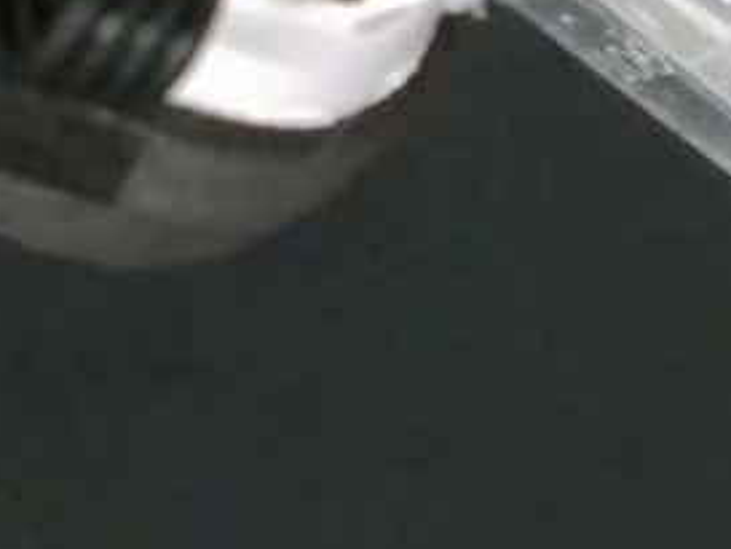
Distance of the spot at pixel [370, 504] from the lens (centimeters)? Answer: 24.8
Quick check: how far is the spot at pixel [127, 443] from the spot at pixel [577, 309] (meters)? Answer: 0.072
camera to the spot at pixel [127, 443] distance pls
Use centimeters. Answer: 24.3
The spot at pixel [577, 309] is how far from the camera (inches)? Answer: 10.1
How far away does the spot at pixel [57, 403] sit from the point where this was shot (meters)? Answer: 0.242
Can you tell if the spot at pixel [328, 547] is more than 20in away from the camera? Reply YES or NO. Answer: NO.
